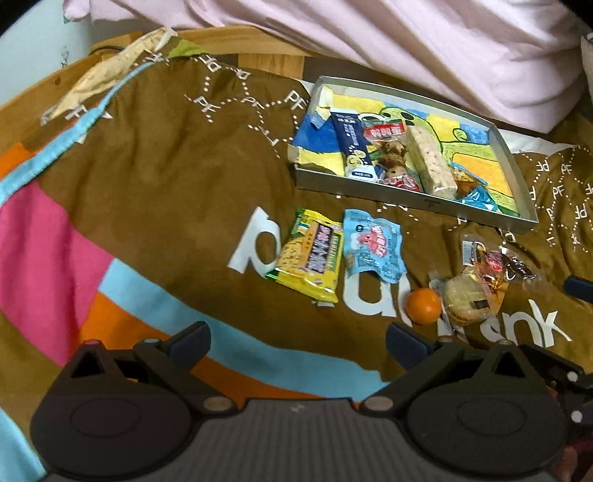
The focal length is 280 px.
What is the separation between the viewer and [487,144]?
1.310 feet

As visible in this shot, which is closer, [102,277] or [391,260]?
[102,277]

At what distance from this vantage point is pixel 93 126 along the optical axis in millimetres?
178

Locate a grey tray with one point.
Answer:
[404,193]

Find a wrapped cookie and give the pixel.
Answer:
(465, 300)

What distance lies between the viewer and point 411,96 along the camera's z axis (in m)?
0.402

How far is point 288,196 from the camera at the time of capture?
11.68 inches

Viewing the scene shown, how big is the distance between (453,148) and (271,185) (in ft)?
1.068

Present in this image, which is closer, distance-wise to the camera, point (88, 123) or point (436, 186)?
point (88, 123)

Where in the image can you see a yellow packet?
(311, 256)

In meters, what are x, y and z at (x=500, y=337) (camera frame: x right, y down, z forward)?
(0.193, 0.077, 0.204)

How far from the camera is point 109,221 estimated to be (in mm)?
162

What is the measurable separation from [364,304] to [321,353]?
63 mm

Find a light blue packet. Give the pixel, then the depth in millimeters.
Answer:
[373,245], 258 millimeters

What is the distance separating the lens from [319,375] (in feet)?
0.543

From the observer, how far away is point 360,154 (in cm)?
34.3

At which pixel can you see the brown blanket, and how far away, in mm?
[167,167], 221 mm

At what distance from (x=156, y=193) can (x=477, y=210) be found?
13.90 inches

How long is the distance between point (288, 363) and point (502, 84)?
24.83 inches

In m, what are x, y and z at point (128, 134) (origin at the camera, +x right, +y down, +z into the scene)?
(-0.158, -0.113, 0.199)

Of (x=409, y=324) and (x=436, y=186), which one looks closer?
(x=409, y=324)

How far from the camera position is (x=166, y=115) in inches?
9.07
